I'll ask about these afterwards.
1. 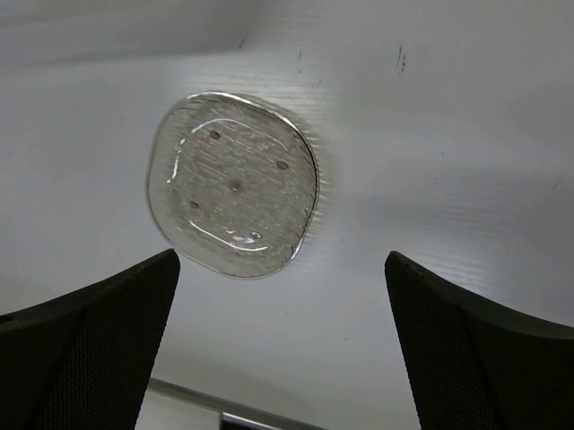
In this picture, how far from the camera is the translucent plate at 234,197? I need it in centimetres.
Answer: 30
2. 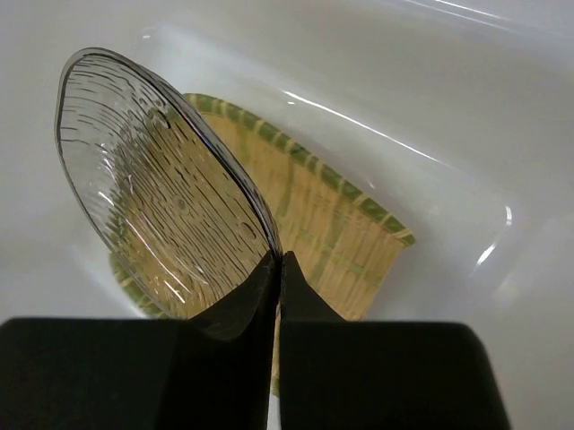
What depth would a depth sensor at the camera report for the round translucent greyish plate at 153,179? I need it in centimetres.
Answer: 18
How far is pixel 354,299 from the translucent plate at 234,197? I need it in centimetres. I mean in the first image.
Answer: 13
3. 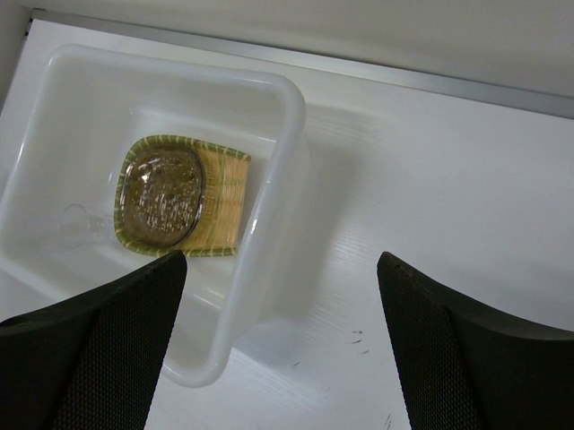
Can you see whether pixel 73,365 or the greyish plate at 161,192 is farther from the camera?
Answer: greyish plate at 161,192
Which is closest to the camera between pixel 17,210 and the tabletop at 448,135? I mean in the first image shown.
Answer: tabletop at 448,135
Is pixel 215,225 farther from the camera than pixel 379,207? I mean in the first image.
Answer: yes
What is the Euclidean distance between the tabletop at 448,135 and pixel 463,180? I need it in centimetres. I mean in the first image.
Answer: 3
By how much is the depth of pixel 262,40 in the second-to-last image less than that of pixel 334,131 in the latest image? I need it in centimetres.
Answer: 19
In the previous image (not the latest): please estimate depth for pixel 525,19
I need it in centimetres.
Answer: 19
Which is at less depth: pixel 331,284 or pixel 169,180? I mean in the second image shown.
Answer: pixel 169,180
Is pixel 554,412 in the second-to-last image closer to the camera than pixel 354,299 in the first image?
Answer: yes
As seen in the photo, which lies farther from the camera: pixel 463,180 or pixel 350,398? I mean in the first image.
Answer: pixel 350,398
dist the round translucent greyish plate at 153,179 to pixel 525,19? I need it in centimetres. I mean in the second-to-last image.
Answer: 22
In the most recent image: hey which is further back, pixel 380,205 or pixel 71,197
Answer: pixel 71,197
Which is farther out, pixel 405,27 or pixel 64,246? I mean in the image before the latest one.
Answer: pixel 64,246
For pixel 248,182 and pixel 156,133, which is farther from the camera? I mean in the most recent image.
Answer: pixel 156,133
